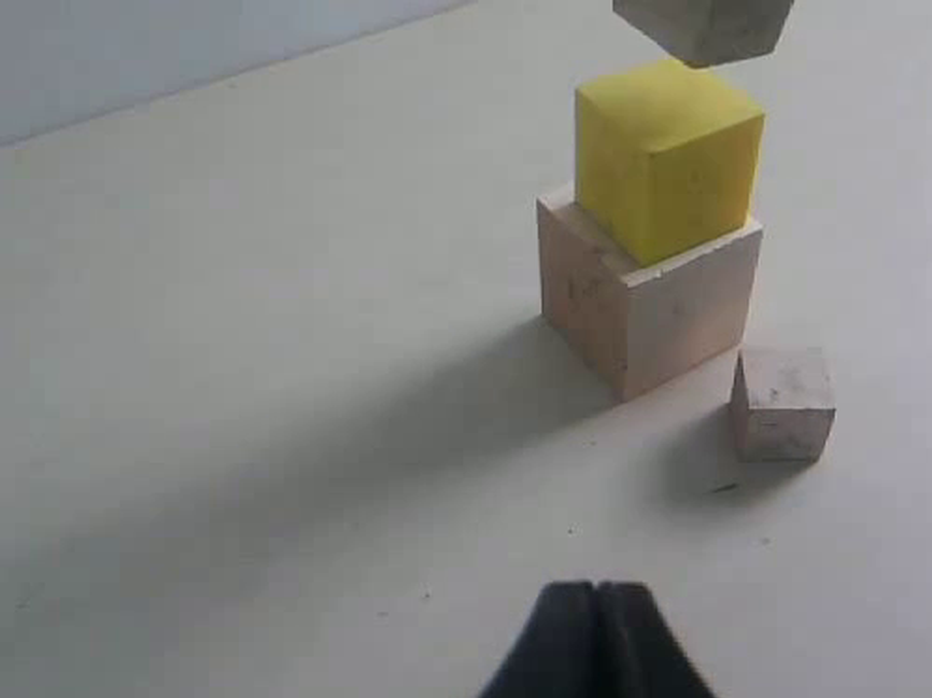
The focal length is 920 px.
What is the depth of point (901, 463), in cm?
44.7
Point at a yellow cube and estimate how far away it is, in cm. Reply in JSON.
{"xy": [669, 135], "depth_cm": 38.0}
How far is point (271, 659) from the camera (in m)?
0.38
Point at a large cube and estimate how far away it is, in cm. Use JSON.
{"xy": [641, 325], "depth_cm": 43.3}
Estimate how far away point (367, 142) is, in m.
0.62
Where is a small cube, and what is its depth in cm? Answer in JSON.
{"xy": [781, 400], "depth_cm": 42.1}
